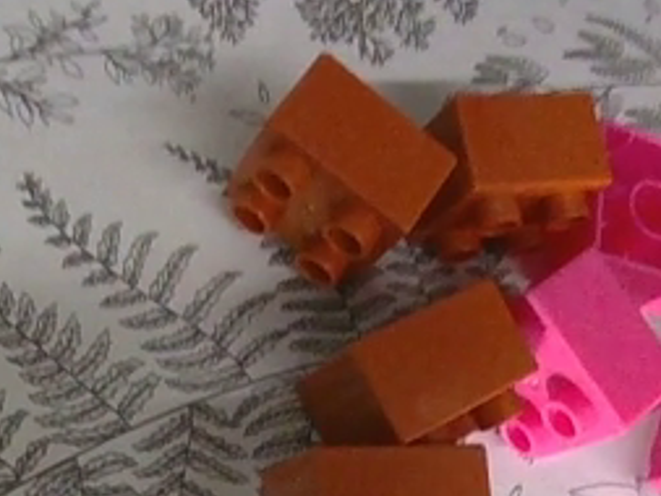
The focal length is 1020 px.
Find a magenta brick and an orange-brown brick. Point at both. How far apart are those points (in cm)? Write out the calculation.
Magenta brick: at (602, 377), depth ≈ 18.6 cm
Orange-brown brick: at (340, 173), depth ≈ 17.7 cm
Offset across the image ≈ 5.9 cm
Depth offset = 18.6 - 17.7 = 0.9 cm
Total distance = √(offset across the image² + depth offset²) = √(5.9² + 0.9²) = 6.0 cm
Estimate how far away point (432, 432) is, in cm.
18.3
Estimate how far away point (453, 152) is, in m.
0.192
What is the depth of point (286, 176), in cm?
17.8
